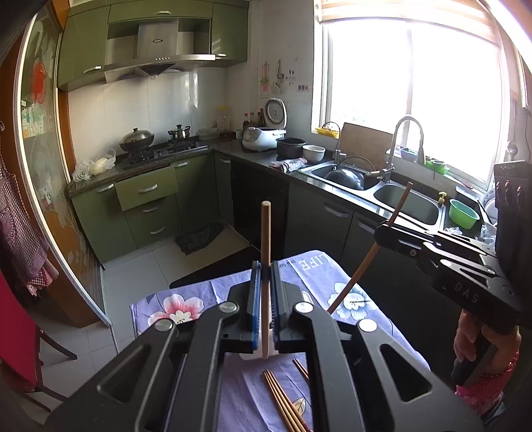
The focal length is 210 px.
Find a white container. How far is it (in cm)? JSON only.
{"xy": [313, 153], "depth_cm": 122.1}
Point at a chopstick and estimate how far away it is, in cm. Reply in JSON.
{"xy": [276, 390], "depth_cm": 29.9}
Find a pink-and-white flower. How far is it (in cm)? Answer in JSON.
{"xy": [180, 309], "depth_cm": 46.3}
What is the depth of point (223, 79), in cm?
188.1
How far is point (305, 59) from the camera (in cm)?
122.6
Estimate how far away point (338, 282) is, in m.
0.552
